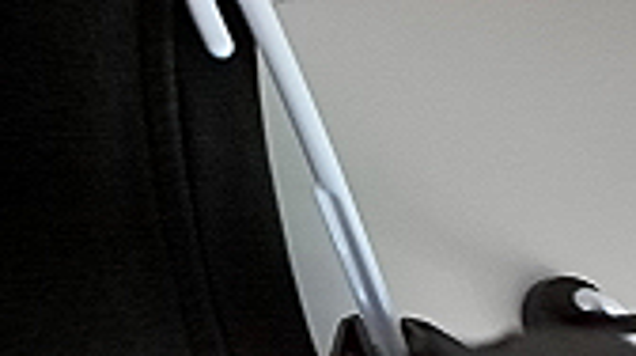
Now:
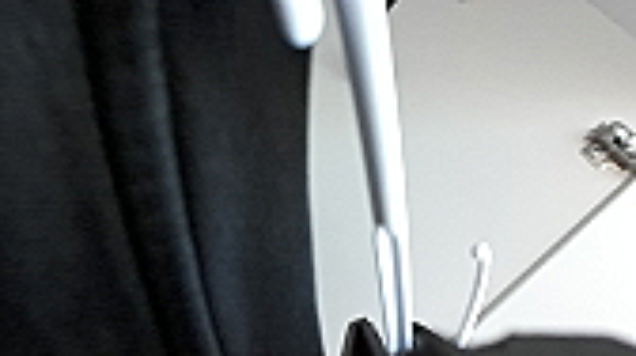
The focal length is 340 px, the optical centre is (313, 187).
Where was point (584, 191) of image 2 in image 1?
out of view
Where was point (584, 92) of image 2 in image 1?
out of view
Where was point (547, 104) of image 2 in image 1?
out of view
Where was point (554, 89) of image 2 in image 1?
out of view
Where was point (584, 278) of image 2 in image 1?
out of view
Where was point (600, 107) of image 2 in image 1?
out of view
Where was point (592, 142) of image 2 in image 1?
out of view
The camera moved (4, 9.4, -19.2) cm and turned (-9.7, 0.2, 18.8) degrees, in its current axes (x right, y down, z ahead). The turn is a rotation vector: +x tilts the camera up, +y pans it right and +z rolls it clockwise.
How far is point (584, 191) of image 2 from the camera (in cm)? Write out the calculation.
In image 1: out of view, so can't triangulate
Depth ≈ 35.1 cm
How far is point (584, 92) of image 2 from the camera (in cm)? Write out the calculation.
In image 1: out of view, so can't triangulate
Depth ≈ 37.0 cm
